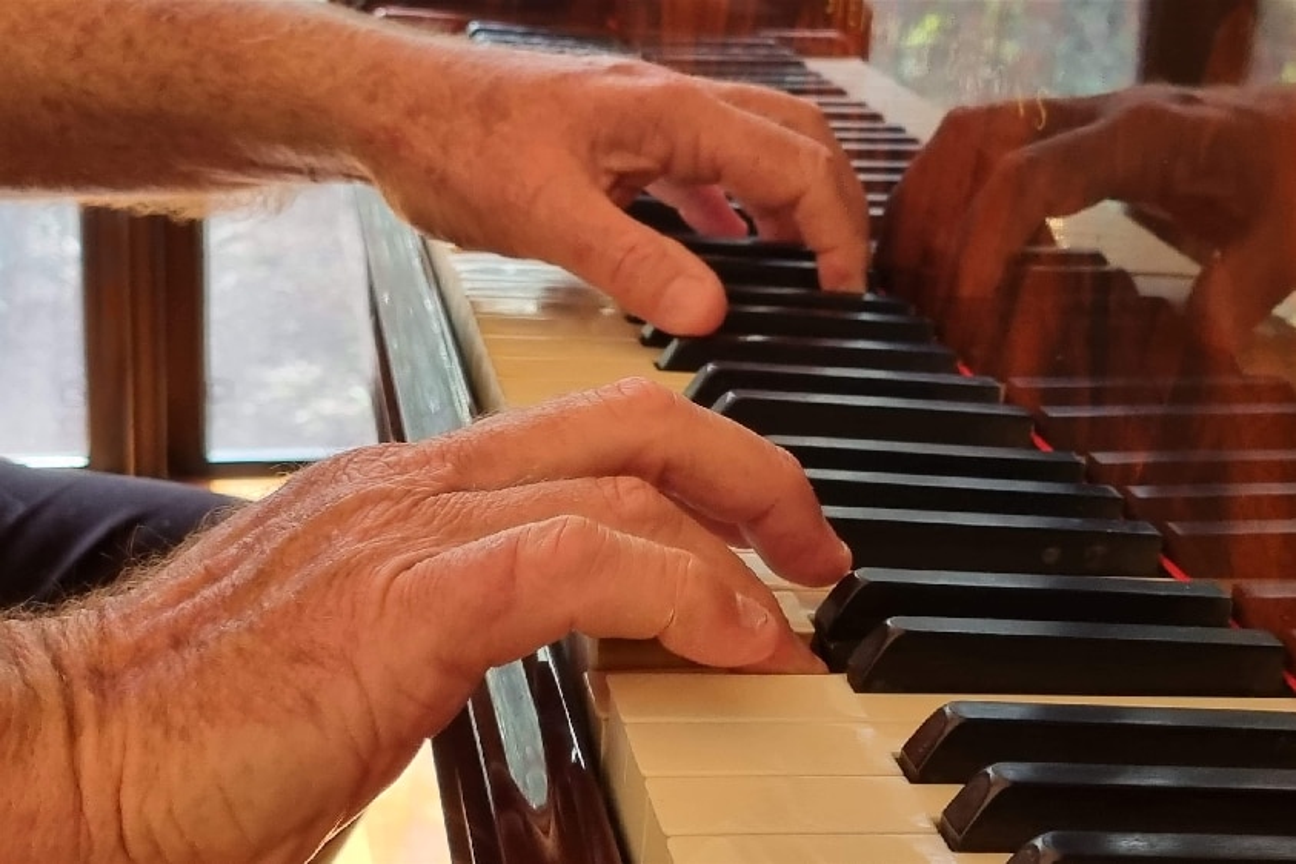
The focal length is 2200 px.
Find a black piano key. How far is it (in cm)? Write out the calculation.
Location: (1064, 658)
Endpoints: (852, 655), (1282, 661)
Size in the image = √((1282 - 852)² + (661 - 655)²) = 430 px
True size ≈ 9.2 cm
Distance = focal length · true size / size in the image = 2200 · 9.2 / 430 = 47.1 cm
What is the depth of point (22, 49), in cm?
66.9
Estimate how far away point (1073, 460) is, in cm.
55.3
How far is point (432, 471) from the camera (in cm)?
46.5
